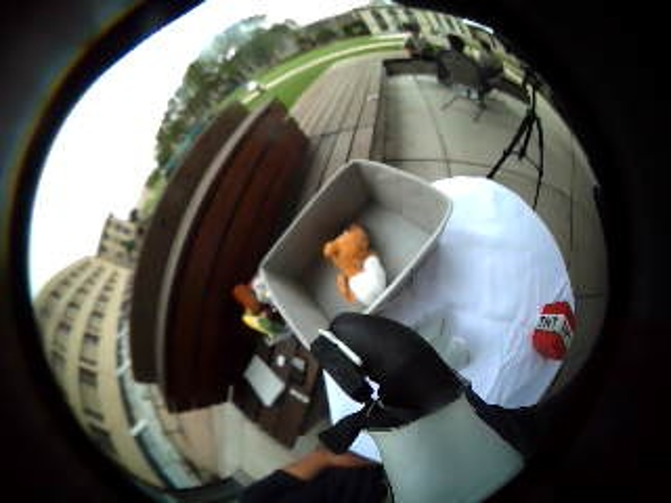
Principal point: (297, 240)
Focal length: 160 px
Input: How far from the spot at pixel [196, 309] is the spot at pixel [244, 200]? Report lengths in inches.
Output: 27.3
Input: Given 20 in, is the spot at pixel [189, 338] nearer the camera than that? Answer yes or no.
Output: No
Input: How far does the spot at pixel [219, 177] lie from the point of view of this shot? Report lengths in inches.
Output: 32.4
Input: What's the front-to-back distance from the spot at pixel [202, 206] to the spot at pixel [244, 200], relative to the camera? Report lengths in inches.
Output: 6.3
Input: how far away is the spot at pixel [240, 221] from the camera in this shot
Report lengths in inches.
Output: 36.7
